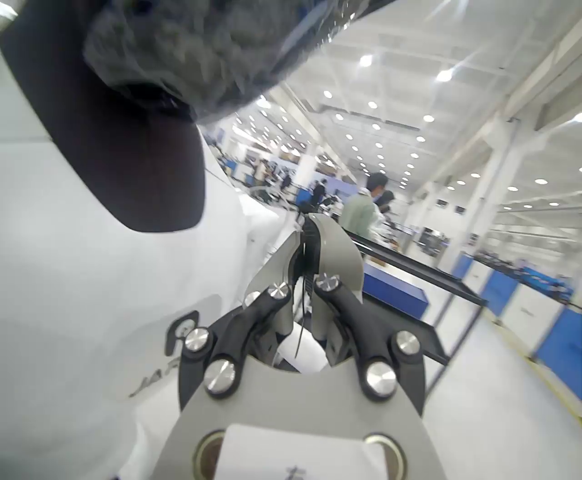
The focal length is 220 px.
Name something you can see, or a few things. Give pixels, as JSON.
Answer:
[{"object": "thin black zip tie", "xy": [303, 303]}]

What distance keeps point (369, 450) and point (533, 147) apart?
5362mm

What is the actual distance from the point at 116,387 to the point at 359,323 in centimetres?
16.6

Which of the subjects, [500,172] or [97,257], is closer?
[97,257]

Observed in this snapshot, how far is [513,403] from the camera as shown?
2.262 metres

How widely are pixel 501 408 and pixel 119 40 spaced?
3667 mm

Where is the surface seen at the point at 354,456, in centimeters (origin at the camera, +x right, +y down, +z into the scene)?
(1.3, 4.9, 4.4)

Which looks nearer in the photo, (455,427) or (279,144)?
(455,427)

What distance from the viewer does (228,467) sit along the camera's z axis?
43 millimetres

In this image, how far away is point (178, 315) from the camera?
6.37 inches

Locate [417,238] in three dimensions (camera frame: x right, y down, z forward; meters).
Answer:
(3.305, 0.217, 5.800)

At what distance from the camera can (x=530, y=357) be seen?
311.4 centimetres

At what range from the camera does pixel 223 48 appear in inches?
4.39

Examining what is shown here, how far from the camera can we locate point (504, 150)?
3.659 meters

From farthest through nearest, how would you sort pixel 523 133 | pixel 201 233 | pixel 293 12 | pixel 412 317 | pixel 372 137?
pixel 372 137 → pixel 523 133 → pixel 412 317 → pixel 201 233 → pixel 293 12

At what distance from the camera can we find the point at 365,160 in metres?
6.119

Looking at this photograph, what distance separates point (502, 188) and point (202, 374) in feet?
17.496

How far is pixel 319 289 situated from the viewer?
0.085 meters
